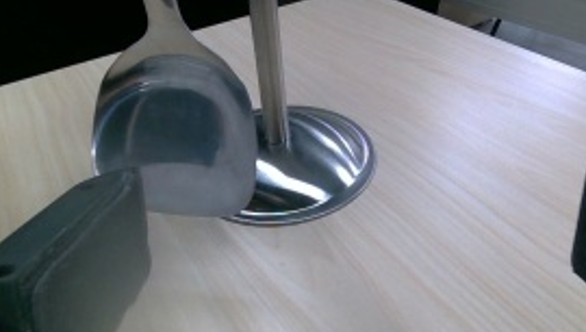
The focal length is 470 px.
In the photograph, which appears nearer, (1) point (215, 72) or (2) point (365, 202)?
(1) point (215, 72)

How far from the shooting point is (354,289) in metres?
0.266

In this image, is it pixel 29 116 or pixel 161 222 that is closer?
pixel 161 222

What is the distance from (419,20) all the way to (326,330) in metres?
0.433

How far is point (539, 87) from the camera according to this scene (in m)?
0.421

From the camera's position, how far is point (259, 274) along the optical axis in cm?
28.1

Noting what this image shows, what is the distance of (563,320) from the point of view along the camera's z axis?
0.782 feet

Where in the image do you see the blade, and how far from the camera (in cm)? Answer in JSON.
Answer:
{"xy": [174, 129], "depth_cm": 22.1}

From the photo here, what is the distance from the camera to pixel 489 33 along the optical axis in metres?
1.787

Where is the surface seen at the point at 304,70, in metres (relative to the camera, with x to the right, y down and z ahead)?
(0.013, -0.099, 0.484)

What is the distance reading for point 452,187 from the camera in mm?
325

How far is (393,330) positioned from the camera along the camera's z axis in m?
0.244

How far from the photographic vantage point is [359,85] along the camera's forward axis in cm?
45.0

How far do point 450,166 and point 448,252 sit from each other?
3.36 inches

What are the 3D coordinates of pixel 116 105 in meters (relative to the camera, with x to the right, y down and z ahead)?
(-0.080, -0.028, 0.216)

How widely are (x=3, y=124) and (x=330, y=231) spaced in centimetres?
33.5

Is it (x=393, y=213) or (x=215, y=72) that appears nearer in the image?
(x=215, y=72)

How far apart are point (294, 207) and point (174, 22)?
0.143 meters
